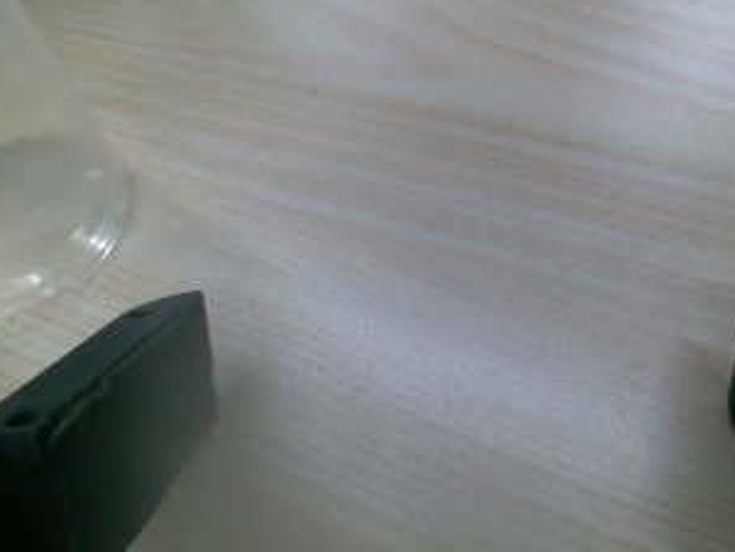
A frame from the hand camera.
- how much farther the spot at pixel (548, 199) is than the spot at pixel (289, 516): 0.9 inches
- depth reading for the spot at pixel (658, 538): 3.6 inches
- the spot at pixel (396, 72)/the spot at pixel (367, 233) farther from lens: The spot at pixel (396, 72)
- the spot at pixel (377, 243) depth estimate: 5.0 inches
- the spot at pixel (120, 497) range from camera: 2.7 inches
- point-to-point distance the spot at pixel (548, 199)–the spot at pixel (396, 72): 2.3 inches
